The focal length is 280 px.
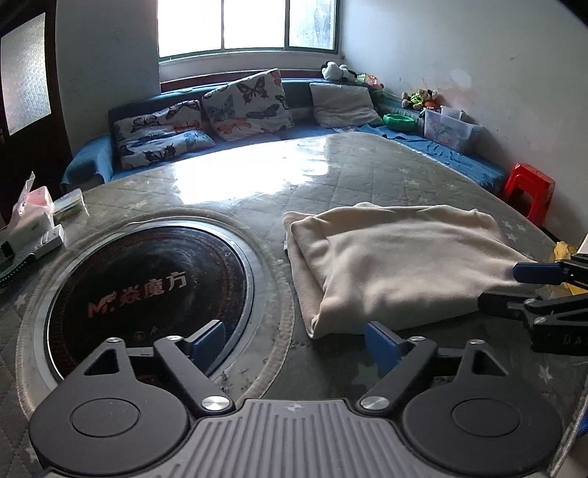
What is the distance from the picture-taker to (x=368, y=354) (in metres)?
0.194

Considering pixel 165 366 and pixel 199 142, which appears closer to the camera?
pixel 165 366

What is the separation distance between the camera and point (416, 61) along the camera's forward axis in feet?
6.012

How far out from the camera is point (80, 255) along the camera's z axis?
26.7 cm

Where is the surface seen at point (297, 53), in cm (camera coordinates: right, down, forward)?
(1.5, -223.4, 236.0)

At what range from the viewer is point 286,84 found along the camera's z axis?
184.4cm

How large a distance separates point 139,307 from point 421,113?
92.59 inches

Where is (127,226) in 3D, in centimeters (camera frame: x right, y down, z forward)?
(-22.7, -4.3, 31.5)

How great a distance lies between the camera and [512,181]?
1.282 m

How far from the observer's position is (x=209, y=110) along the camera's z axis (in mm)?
1626

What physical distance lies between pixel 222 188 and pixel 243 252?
0.157 meters

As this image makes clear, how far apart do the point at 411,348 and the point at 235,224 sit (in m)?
0.260

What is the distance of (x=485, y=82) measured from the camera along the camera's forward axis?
1375mm

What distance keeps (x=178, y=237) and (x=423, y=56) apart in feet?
8.596

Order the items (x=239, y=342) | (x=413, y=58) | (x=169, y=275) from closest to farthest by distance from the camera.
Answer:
(x=239, y=342) → (x=169, y=275) → (x=413, y=58)

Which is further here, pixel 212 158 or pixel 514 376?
pixel 212 158

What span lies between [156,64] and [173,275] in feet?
6.703

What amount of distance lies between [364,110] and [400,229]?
221.0 cm

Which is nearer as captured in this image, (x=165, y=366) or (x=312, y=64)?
(x=165, y=366)

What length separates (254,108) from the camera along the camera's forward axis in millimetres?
1723

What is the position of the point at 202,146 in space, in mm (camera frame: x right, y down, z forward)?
(-571, -680, 1489)

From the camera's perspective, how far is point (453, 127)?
5.250 ft

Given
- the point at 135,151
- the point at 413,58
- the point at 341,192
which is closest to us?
the point at 341,192
